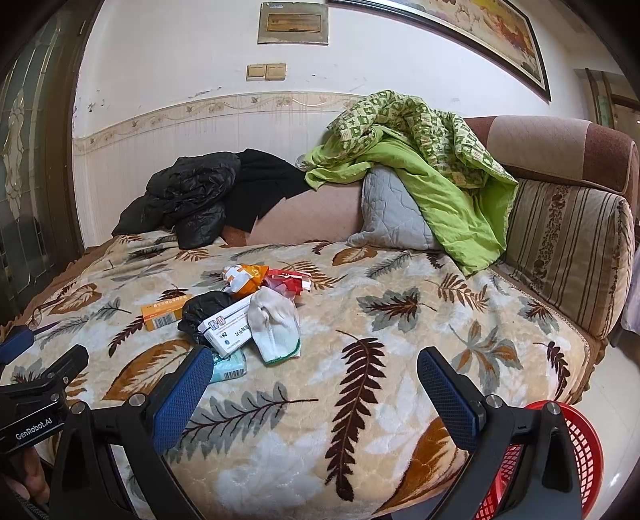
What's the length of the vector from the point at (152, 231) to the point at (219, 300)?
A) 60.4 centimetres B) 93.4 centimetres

A) 60.4 centimetres

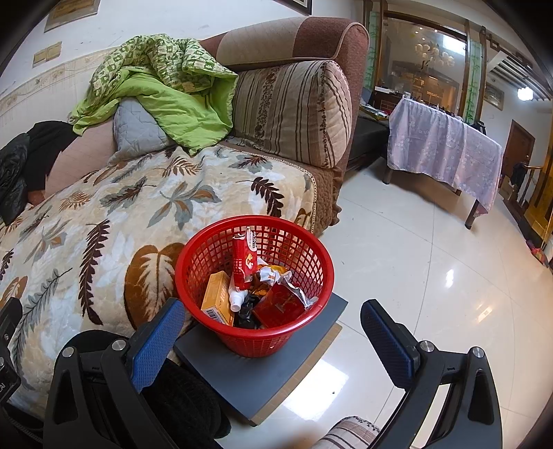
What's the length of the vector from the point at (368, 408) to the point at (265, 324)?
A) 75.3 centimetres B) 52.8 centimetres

B) 52.8 centimetres

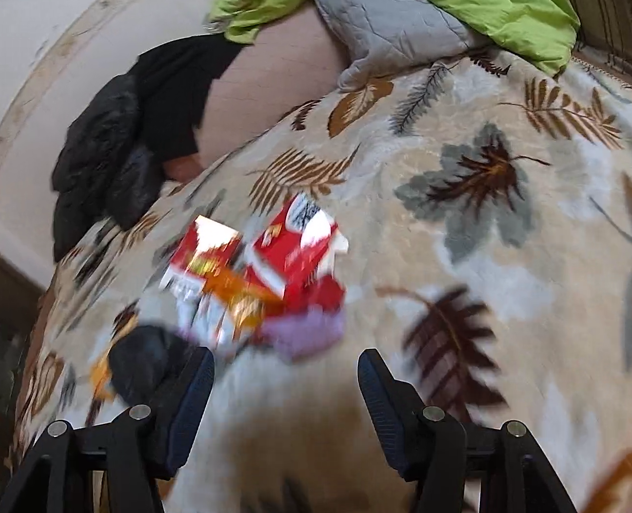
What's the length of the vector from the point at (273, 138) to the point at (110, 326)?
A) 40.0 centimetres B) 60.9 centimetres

A) 40.0 centimetres

